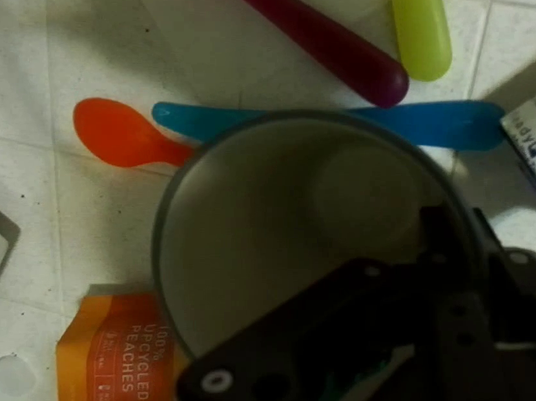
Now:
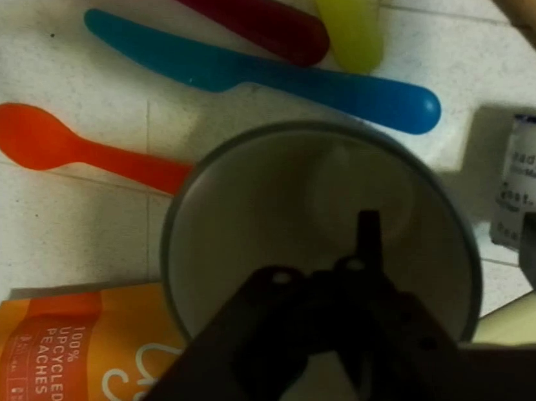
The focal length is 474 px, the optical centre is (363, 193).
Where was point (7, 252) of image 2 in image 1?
[87, 247]
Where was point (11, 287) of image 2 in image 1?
[91, 283]
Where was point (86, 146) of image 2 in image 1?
[169, 144]
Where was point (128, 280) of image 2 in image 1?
hidden
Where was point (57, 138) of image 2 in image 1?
[145, 134]
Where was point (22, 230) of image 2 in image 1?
[104, 226]
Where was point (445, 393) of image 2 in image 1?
on the gripper
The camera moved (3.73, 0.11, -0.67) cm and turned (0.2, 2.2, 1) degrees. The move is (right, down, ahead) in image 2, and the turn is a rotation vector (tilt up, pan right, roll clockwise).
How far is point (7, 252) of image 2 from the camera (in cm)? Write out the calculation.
Match in image 1: (87, 247)
Lens distortion: small
Corrected for the turn = (87, 247) rotated by (-0.2, -2.2, -1) degrees = (63, 255)
Parallax in x = 63 - 7 = 56 px
Pixels from centre = 63 - 363 = -300 px
Depth = (focal length × move right - pixels from centre × move ahead) / parallax = (474 × 3.73 - (-300) × (-0.67)) / 56 = (1768.02 - 201) / 56 = 1567.02 / 56 = 28.0 cm
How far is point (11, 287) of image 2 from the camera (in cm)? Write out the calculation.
Match in image 1: (91, 283)
Lens distortion: small
Corrected for the turn = (91, 283) rotated by (-0.2, -2.2, -1) degrees = (68, 292)
Parallax in x = 68 - 11 = 57 px
Pixels from centre = 68 - 363 = -295 px
Depth = (focal length × move right - pixels from centre × move ahead) / parallax = (474 × 3.73 - (-295) × (-0.67)) / 57 = (1768.02 - 197.65) / 57 = 1570.37 / 57 = 27.6 cm
